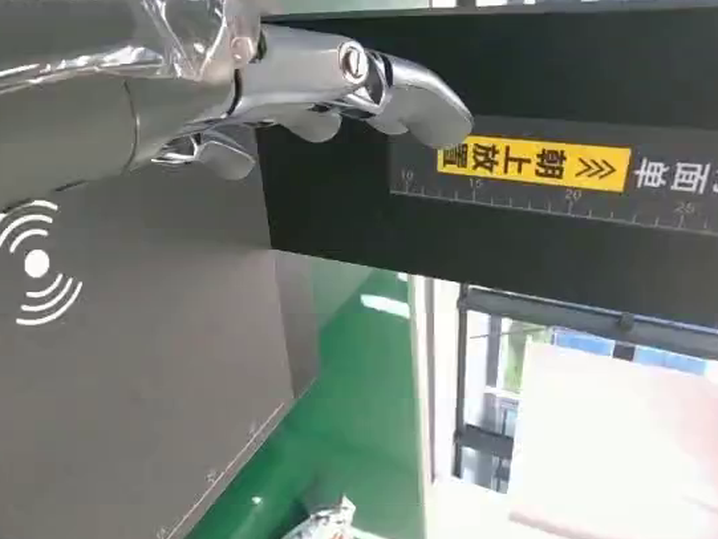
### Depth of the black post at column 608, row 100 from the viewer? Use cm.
approximately 25.5 cm

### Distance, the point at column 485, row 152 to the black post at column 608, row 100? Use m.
approximately 0.060 m

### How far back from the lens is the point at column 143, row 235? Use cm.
approximately 28.4 cm

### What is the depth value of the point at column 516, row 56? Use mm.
approximately 265 mm

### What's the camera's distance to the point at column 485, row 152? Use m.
approximately 0.288 m

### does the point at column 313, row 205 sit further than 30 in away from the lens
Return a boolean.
false

